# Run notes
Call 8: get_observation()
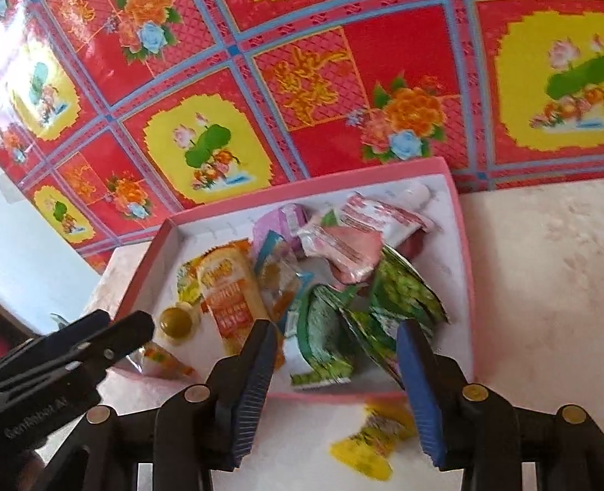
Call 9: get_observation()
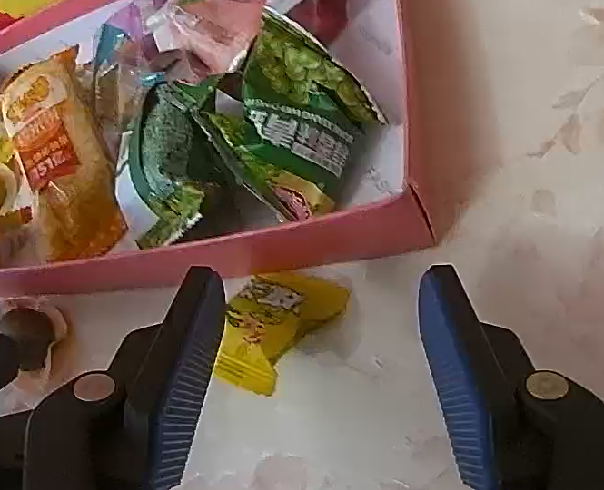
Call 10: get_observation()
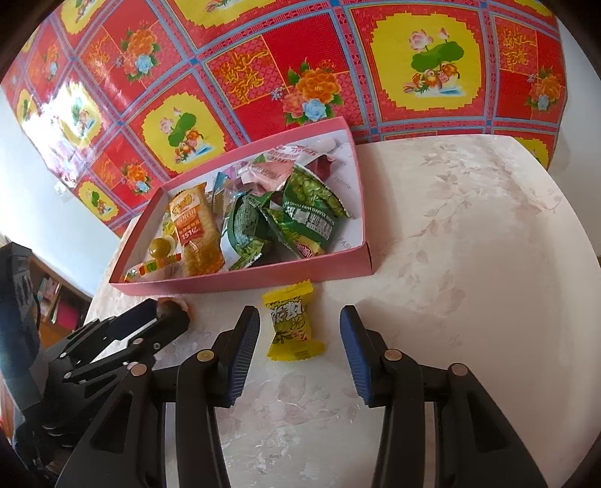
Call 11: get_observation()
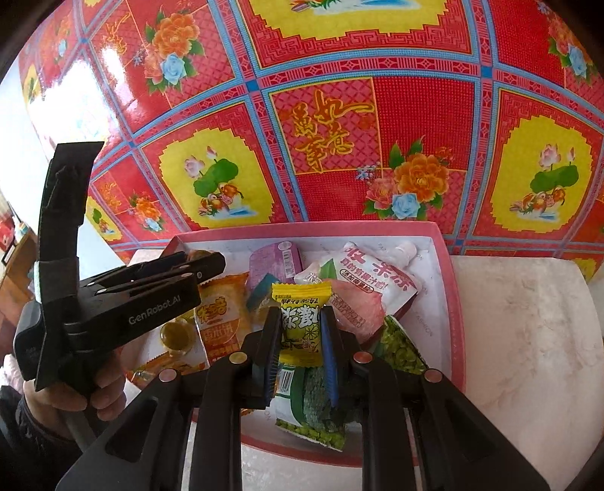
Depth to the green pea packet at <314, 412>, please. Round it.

Approximately 10 centimeters

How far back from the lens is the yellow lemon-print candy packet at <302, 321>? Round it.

Approximately 11 centimeters

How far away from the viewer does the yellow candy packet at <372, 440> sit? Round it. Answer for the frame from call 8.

Approximately 14 centimeters

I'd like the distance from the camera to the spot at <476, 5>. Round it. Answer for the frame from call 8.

Approximately 14 centimeters

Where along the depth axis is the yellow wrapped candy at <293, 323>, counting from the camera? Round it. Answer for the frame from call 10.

Approximately 13 centimeters

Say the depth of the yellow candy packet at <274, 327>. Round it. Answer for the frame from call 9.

Approximately 15 centimeters

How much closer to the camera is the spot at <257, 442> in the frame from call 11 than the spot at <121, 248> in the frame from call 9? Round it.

11 centimeters

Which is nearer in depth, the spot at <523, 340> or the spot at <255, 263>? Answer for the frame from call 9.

The spot at <523, 340>

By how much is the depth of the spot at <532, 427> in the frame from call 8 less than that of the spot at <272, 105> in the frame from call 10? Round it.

15 centimeters

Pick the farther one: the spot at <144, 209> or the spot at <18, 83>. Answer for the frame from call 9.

The spot at <18, 83>

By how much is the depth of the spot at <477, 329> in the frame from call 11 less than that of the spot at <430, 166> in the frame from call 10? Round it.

4 centimeters

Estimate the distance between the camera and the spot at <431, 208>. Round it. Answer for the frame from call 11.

Approximately 16 centimeters

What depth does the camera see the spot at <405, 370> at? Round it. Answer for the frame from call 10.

Approximately 7 centimeters

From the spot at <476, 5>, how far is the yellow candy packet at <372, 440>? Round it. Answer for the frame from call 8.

Approximately 24 centimeters

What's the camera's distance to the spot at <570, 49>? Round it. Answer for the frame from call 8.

Approximately 14 centimeters

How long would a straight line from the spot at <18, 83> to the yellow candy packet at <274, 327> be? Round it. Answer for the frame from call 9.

Approximately 17 centimeters

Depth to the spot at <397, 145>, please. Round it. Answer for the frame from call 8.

Approximately 24 centimeters

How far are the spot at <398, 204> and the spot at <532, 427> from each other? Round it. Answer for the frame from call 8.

Approximately 20 centimeters

